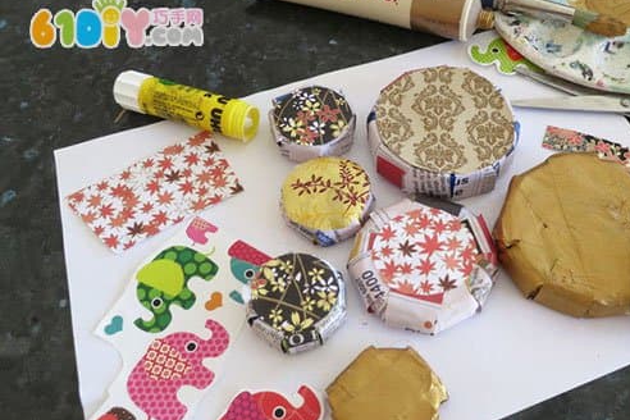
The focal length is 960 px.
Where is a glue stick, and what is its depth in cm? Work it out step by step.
Position in the image: (186, 105)
Edges: (114, 85), (258, 126)
Size in pixels = √((258 − 114)² + (126 − 85)²) = 150 px
True size ≈ 8.4 cm
Distance = focal length × true size ÷ size in pixels = 960 × 8.4 ÷ 150 = 53.8 cm
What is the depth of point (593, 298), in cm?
47.4
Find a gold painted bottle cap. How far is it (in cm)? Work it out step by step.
Position in the image: (578, 234)
Edges: (541, 164), (617, 314)
Size in pixels = √((617 − 541)² + (314 − 164)²) = 168 px
True size ≈ 8.6 cm
Distance = focal length × true size ÷ size in pixels = 960 × 8.6 ÷ 168 = 49.1 cm
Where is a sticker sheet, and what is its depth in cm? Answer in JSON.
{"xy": [169, 341], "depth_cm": 47.9}
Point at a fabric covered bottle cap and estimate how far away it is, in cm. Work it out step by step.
Position in the image: (442, 132)
Edges: (368, 127), (516, 138)
Size in pixels = √((516 − 368)² + (138 − 127)²) = 148 px
True size ≈ 8.1 cm
Distance = focal length × true size ÷ size in pixels = 960 × 8.1 ÷ 148 = 52.5 cm
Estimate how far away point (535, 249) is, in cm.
48.5
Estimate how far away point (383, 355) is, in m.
0.462
